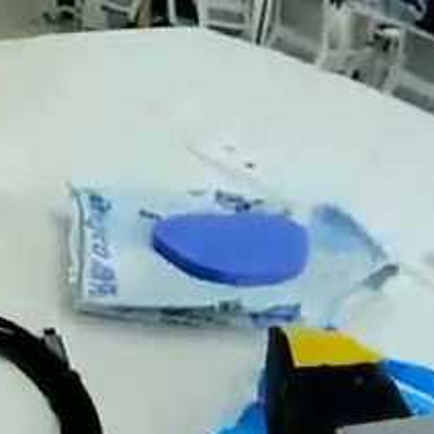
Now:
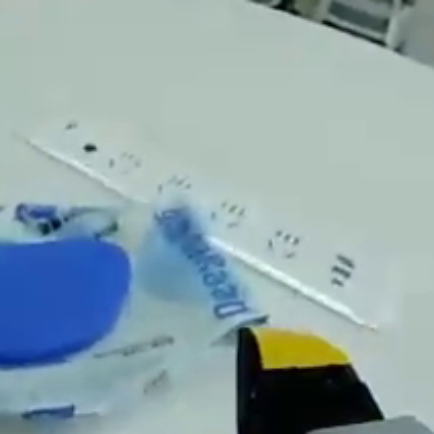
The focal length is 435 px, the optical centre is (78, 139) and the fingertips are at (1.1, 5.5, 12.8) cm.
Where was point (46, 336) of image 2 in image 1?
[264, 268]
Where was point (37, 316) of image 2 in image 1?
[257, 257]
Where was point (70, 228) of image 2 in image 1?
[256, 210]
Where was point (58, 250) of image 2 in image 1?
[257, 220]
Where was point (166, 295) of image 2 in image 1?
[336, 251]
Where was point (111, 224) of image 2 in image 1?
[285, 210]
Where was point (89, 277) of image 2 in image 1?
[284, 237]
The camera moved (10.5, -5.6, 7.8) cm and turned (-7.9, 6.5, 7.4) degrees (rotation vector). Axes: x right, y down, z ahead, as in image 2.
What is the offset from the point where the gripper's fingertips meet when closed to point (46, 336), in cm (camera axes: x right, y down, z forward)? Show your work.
In image 1: (264, 268)
Lens distortion: too large to triangulate
Depth by eye: about 17.1 cm
Right of the camera: about -1.4 cm
Down from the camera: about 8.4 cm
From the fingertips = (right, down, depth) - fingertips = (-1.4, 8.4, 17.1) - (1.1, 5.5, 12.8) = (-2.5, 2.9, 4.3) cm
Between the fingers? no
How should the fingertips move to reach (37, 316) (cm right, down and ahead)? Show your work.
In image 1: (257, 257)
Lens distortion: too large to triangulate
Depth by eye: about 18.1 cm
Right of the camera: about -1.8 cm
Down from the camera: about 7.9 cm
From the fingertips = (right, down, depth) - fingertips = (-1.8, 7.9, 18.1) - (1.1, 5.5, 12.8) = (-2.9, 2.4, 5.3) cm
Between the fingers? no
